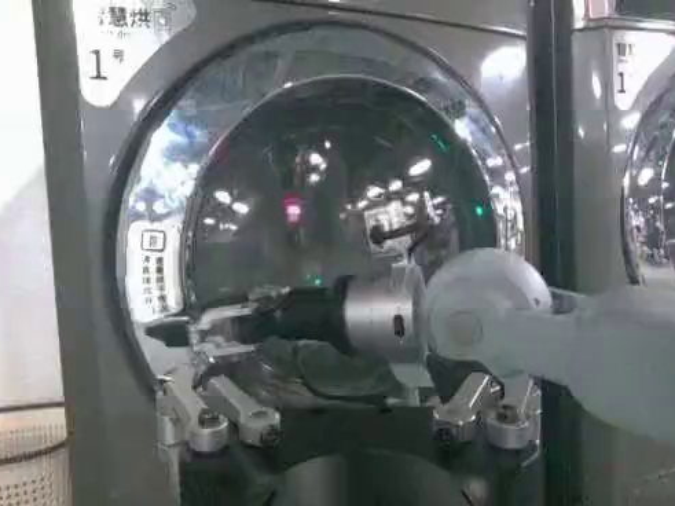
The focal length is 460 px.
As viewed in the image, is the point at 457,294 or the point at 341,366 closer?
the point at 457,294

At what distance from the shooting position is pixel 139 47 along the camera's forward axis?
484 mm

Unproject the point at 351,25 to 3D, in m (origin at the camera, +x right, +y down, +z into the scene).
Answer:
(0.016, -0.279, 0.561)

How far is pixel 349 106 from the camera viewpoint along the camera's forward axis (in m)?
0.598

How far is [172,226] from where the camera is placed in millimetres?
514

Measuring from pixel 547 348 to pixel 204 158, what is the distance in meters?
0.406

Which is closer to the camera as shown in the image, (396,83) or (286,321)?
(286,321)

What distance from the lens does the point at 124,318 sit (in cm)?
49.9

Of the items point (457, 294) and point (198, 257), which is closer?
point (457, 294)

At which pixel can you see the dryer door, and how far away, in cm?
(318,234), 60.7 cm

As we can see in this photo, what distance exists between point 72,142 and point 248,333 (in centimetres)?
29.0

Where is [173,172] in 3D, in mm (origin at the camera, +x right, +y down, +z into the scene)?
(-187, -91, 510)

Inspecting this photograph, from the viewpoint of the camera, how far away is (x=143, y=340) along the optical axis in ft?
1.649

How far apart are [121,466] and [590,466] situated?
66.9cm

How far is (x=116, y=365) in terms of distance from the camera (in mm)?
495

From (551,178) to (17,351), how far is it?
4.214 ft

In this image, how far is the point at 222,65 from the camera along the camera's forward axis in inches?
20.18

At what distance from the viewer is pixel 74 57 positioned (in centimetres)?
47.2
